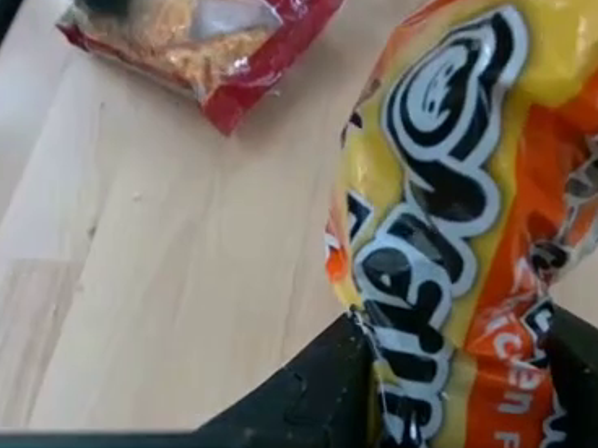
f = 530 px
How much is the distance from the surface at (99, 122) to the surface at (78, 171)?
approx. 2.7 centimetres
What distance separates the surface at (75, 263) from the camera?
approx. 24.5 centimetres
The surface at (314, 280) nearer to the lens than the surface at (99, 122)? Write 1 for yes and 0 for no.
1
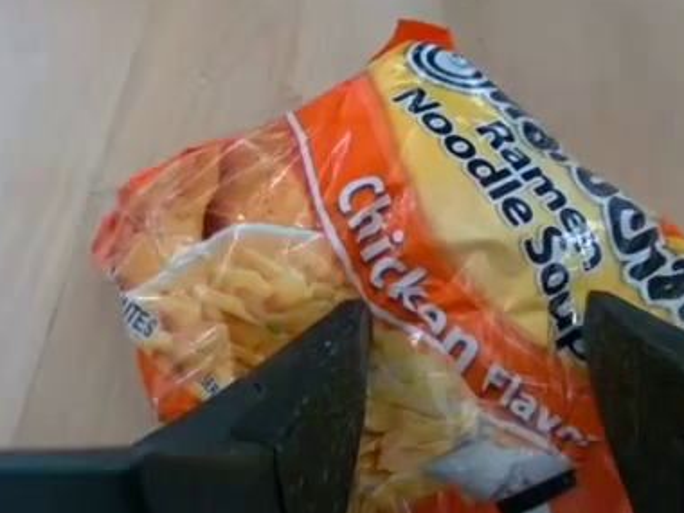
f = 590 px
How much is the distance from the surface at (141, 83) to the surface at (317, 218)?
approx. 8.7 centimetres
What distance separates the surface at (539, 423) from the camera?
approx. 10.2 centimetres
The surface at (141, 83) nearer to the lens than the surface at (317, 218)? Write 1 for yes and 0 for no.
0
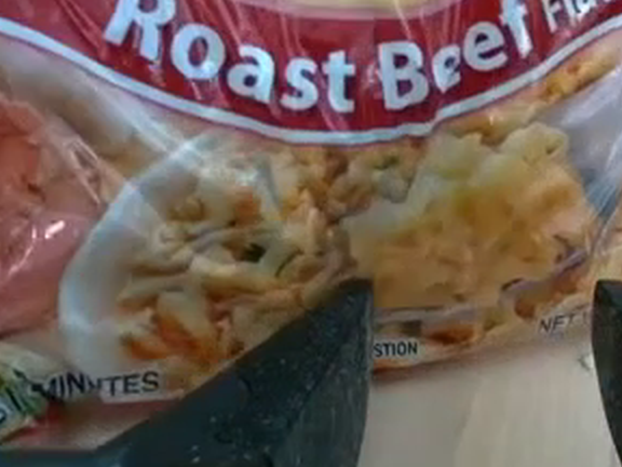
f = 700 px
How much is the distance from the surface at (385, 57) to the surface at (199, 427)?
approx. 6.1 centimetres
What distance separates the surface at (199, 427) from the camera?
approx. 6.6 centimetres
